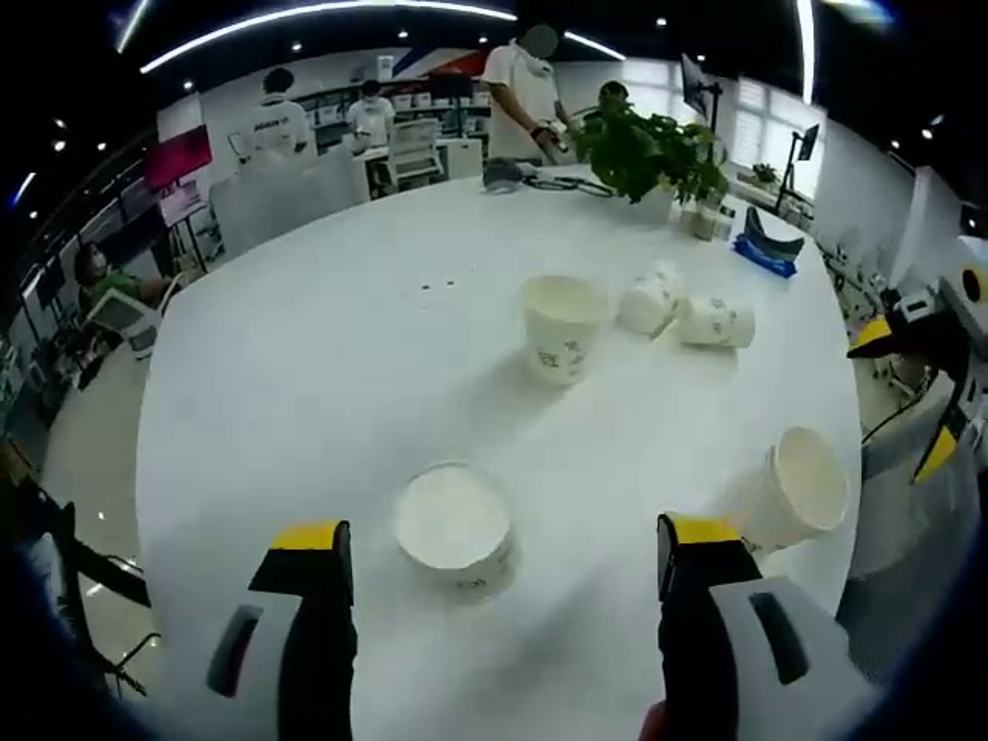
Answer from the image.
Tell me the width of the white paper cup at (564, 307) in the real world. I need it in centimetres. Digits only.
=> 5.7
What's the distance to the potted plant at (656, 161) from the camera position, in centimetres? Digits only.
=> 54.1
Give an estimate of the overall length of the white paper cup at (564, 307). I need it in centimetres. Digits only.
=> 9.7
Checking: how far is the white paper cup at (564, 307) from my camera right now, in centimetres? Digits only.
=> 25.5
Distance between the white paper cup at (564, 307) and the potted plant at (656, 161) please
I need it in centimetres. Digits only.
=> 57.0
